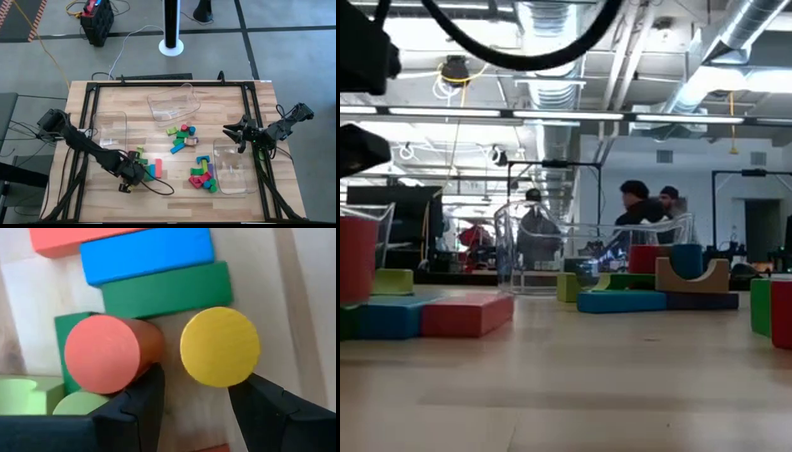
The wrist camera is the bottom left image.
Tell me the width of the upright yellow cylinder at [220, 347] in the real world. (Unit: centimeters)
2.8 cm.

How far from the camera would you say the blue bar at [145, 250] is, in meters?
0.119 m.

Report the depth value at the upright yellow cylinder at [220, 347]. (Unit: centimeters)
7.2 cm.

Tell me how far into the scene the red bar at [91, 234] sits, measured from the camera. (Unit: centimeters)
11.9 cm.

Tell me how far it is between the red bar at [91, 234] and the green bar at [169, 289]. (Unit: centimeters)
5.5 cm.

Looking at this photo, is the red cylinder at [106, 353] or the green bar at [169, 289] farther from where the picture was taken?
The green bar.

